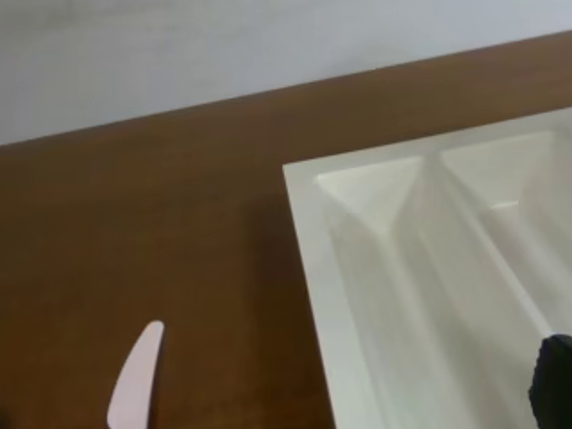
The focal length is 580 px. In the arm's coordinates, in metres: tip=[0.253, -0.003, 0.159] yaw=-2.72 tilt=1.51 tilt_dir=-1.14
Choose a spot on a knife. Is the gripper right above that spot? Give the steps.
Knife: pixel (127, 415)
Going straight down, the gripper lands: below the image
Error right in the image ~ -0.101 m
Error up in the image ~ 0.129 m
Image right, in the arm's axes = (cos(yaw), sin(yaw)) = (cos(-2.72), sin(-2.72)) = (-0.912, -0.409)
Image up, in the arm's axes = (-sin(yaw), cos(yaw)) = (0.409, -0.912)
Move = error right * image right + error up * image up = -0.101 * (-0.912, -0.409) + 0.129 * (0.409, -0.912) = (0.145, -0.076) m
Goal = tip + move = (0.253, -0.003) + (0.145, -0.076) = (0.398, -0.079) m
Length of the move = sqrt(0.145**2 + (-0.076)**2) = 0.164 m
Lined up (within 0.02 m)? 0.164 >= 0.02, so no
